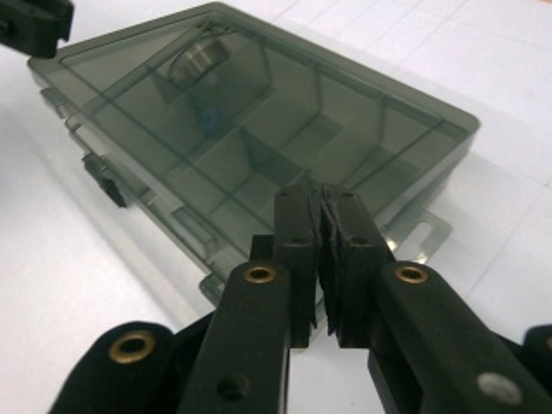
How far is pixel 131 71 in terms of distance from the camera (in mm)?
237

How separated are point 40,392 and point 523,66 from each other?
13.51 inches

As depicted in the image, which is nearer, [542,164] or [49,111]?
[542,164]

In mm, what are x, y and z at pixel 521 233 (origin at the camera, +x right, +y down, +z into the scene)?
(126, 14, 188)

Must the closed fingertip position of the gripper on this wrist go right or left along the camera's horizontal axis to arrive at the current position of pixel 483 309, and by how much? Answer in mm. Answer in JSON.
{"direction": "right", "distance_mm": 86}

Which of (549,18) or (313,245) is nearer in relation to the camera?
(313,245)

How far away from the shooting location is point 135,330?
62mm

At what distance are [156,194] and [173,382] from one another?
0.142 m

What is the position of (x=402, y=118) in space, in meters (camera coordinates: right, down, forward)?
(0.065, -0.045, 0.189)

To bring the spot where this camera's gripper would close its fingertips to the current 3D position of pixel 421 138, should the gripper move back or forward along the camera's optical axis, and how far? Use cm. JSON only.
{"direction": "forward", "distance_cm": 6.5}

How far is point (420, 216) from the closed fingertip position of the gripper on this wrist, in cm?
7.5

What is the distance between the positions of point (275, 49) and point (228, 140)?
7.0 centimetres

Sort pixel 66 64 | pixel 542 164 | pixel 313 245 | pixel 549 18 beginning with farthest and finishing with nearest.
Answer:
pixel 549 18 > pixel 66 64 > pixel 542 164 > pixel 313 245

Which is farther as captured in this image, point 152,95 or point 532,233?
point 152,95

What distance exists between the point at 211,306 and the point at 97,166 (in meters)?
0.104

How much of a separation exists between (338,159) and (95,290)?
154mm

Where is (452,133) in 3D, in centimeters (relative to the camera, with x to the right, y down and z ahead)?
(8.2, -3.4, 17.1)

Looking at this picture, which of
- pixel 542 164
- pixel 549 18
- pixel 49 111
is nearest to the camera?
pixel 542 164

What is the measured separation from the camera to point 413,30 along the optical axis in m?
0.280

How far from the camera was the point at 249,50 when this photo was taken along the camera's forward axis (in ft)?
0.772

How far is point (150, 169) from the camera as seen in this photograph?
7.47 inches

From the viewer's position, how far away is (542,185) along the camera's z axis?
0.199m

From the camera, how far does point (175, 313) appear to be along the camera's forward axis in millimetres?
199

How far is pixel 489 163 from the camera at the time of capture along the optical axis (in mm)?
211

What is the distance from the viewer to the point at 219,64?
23.4 cm

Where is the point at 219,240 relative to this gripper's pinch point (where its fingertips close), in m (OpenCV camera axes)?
(-0.036, 0.008, 0.055)

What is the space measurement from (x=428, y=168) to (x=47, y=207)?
0.239 m
